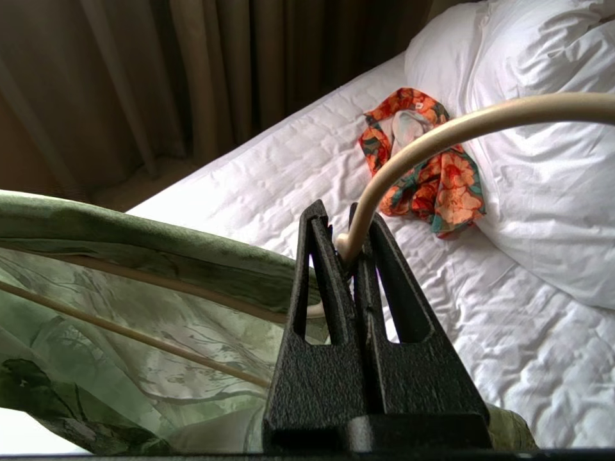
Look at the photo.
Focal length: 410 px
Please determine whether the spot at pixel (480, 245) is closer to the camera than the pillow seen at (574, 193). Write 1 for yes and 0 for no.
Answer: 0
I'd like the distance from the camera to the spot at pixel (441, 59). No need to be exact.
Answer: 109 centimeters
Which of these two is further from the camera: the orange-and-green garment seen at (432, 173), the spot at pixel (371, 107)?
Answer: the spot at pixel (371, 107)
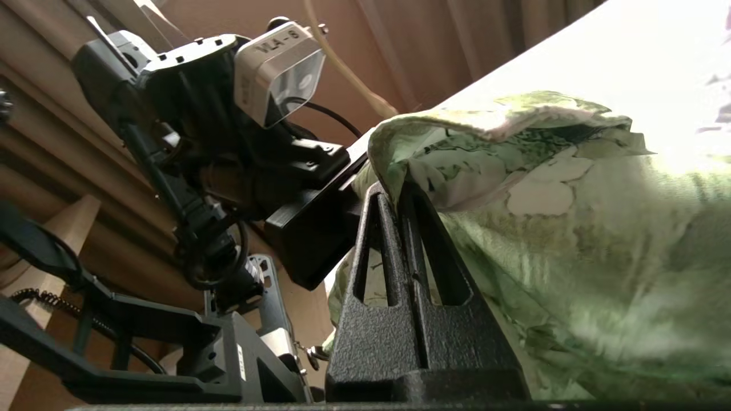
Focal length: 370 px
Please determine whether the spot at pixel (293, 52) is closer to the camera than the spot at pixel (645, 17). Write 1 for yes and 0 for no.
Answer: 1
I'd like the distance from the camera to the spot at pixel (67, 233). No need to be exact.
Answer: 113 centimeters
Which of these two is further from the camera: the spot at pixel (331, 91), the spot at pixel (91, 216)?
Answer: the spot at pixel (331, 91)
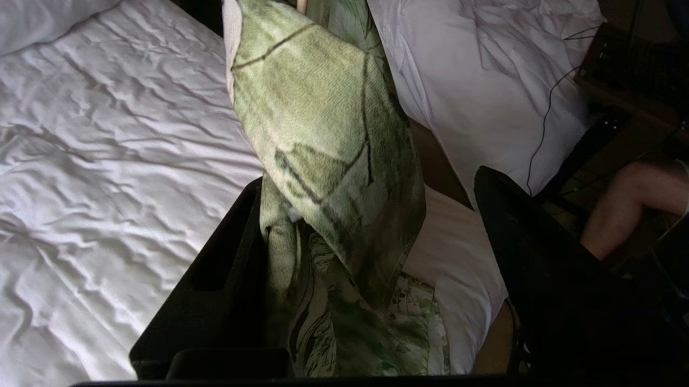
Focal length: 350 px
Please determine whether the spot at pixel (81, 105) is closer to the camera than the spot at pixel (107, 303). Write 1 for yes and 0 for no.
Answer: 0
I'd like the distance from the camera to the spot at pixel (138, 63). No need to be exact.
Answer: 75 centimeters
Which of these two is further from the camera: the spot at pixel (615, 147), the spot at pixel (58, 157)?
Answer: the spot at pixel (615, 147)
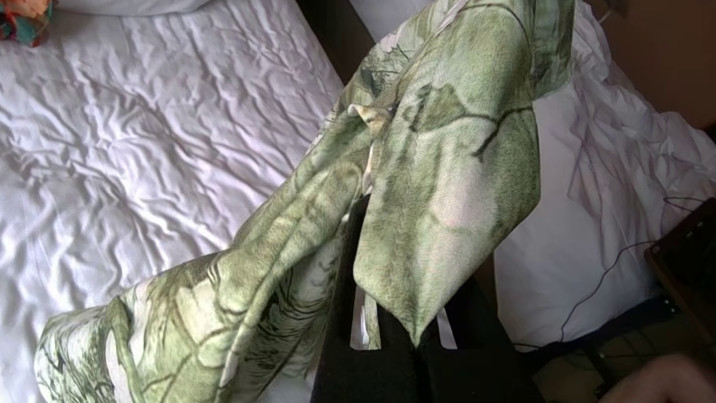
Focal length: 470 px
Please determine whether the spot at pixel (27, 189) is closer to the camera than the spot at pixel (144, 70). Write 1 for yes and 0 for no.
Answer: 1
I'd like the distance from the camera to the spot at pixel (77, 245). No need to be exact.
Answer: 67 centimeters
Which of these two is further from the camera: the spot at pixel (75, 102), the spot at pixel (6, 309)?
Answer: the spot at pixel (75, 102)
